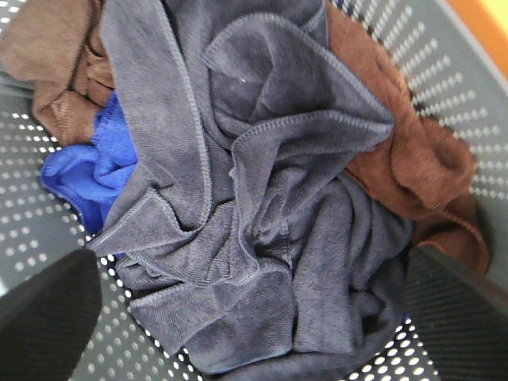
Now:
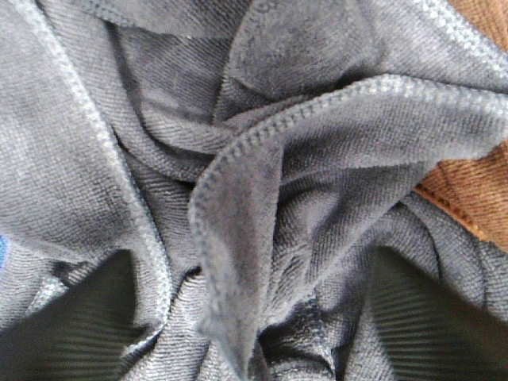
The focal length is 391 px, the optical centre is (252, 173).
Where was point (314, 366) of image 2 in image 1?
[280, 262]
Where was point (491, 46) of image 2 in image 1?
[378, 102]
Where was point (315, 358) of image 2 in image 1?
[282, 260]
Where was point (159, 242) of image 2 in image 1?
[210, 178]
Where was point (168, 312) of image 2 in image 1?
[206, 221]
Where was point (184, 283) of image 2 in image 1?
[218, 206]
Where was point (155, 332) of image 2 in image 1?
[197, 229]
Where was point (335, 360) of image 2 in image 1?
[292, 263]
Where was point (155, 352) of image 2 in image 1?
[196, 239]
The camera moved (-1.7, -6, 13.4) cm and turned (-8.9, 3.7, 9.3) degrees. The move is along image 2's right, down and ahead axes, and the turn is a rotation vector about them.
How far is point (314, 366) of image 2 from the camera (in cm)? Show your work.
In image 1: (280, 262)
Lens distortion: small
With the camera's turn undone = (280, 262) rotated by (8.9, -3.7, -9.3) degrees = (263, 196)
Parallax in y = 196 - 366 = -170 px
Pixels from centre = 196 - 173 = 23 px
Depth = (focal length · move down - pixels from centre · move ahead) / parallax = (391 · (-6) - 23 · 13.4) / (-170) = (-2346 - 308.2) / (-170) = -2654.2 / (-170) = 15.6 cm
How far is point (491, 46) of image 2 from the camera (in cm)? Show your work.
In image 1: (378, 102)
Lens distortion: small
With the camera's turn undone = (378, 102) rotated by (8.9, -3.7, -9.3) degrees = (337, 21)
Parallax in x = 337 - 491 = -154 px
Pixels from centre = 337 - 252 = 85 px
Depth = (focal length · move right - pixels from centre · move ahead) / parallax = (391 · (-1.7) - 85 · 13.4) / (-154) = (-664.7 - 1139) / (-154) = -1803.7 / (-154) = 11.7 cm
